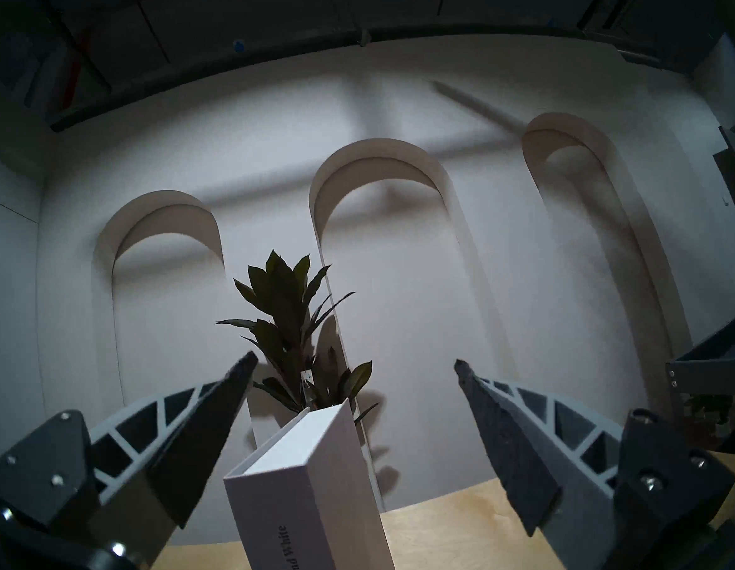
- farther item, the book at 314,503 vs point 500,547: Point 500,547
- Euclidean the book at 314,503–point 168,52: 4.5 m
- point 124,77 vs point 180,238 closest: Point 180,238
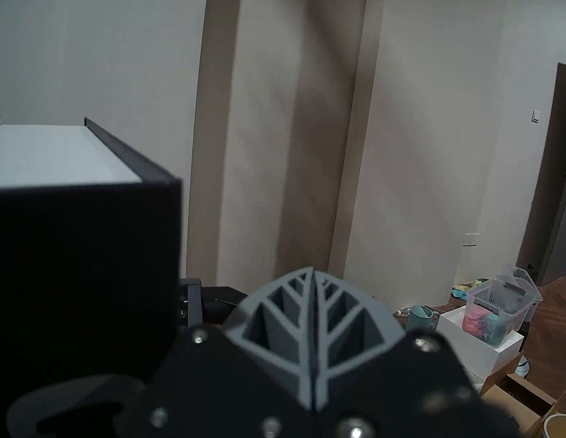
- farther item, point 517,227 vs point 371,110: Point 517,227
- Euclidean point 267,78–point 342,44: 0.4 m
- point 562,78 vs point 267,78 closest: Point 267,78
